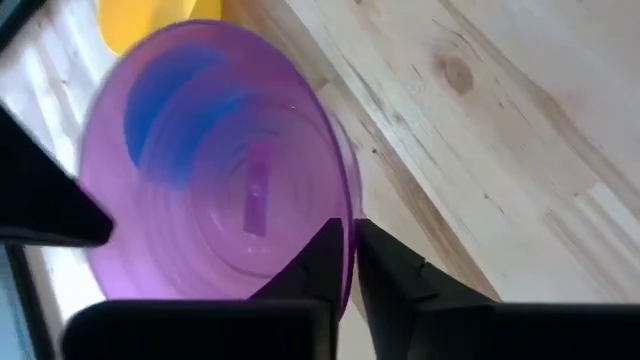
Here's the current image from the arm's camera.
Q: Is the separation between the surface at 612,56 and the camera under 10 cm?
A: Nope.
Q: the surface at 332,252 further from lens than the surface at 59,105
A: Nope.
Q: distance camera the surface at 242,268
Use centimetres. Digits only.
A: 13.8
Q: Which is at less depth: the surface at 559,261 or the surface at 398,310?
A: surface at 398,310
